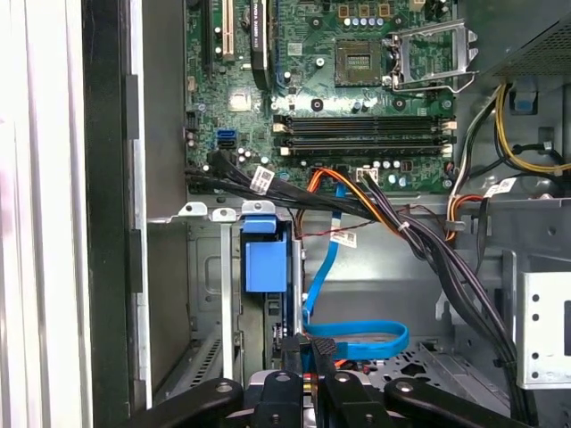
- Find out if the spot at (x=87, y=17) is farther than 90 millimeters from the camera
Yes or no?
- Yes
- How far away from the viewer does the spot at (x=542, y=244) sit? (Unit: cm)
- Around 21.4 centimeters
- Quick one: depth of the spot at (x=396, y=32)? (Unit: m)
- Around 0.320 meters
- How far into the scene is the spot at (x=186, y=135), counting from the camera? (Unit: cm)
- Around 31.7 centimeters
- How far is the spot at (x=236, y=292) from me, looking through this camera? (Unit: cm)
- Around 19.5 centimeters
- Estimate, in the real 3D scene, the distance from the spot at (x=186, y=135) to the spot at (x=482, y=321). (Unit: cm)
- Around 27.2 centimeters
